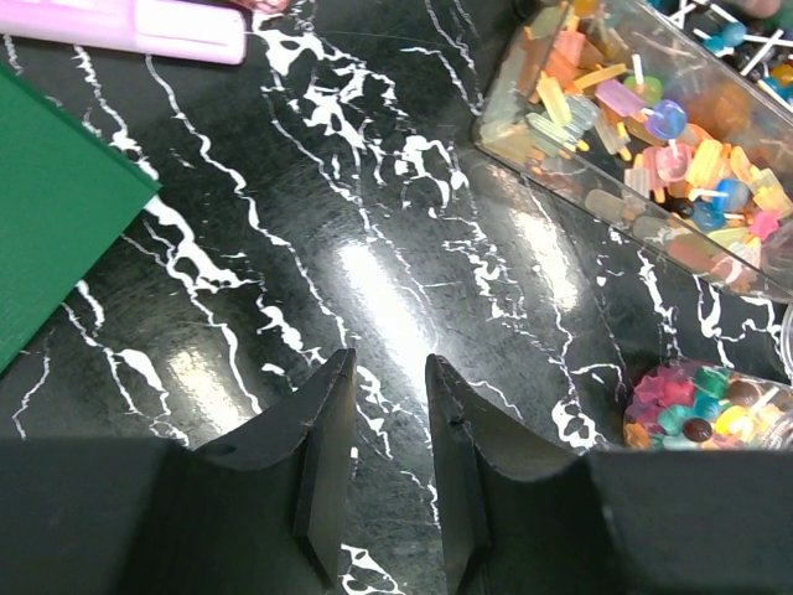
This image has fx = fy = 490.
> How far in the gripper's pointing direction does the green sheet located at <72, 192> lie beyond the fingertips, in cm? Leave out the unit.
9.6
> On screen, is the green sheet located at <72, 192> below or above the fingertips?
above
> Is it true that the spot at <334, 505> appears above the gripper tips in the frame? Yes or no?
no
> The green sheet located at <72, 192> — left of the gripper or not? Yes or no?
yes
